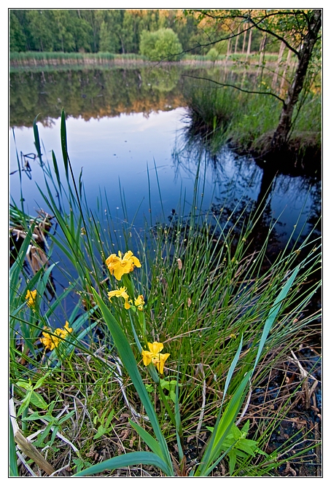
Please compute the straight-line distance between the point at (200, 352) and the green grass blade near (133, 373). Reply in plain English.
Roughly 432 mm.
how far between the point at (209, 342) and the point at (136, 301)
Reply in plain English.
Roughly 390 mm.
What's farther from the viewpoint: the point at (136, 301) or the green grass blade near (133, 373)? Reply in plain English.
The point at (136, 301) is farther.
